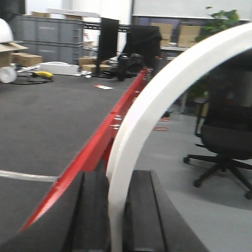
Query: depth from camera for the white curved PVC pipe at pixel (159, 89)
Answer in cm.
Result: 9.7 cm
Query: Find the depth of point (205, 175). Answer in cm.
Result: 220.9 cm
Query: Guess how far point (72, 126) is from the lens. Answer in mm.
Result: 1081 mm
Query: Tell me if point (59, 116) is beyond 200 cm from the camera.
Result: No
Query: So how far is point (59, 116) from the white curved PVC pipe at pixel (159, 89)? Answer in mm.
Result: 1138 mm
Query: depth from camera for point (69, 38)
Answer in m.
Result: 2.606 m
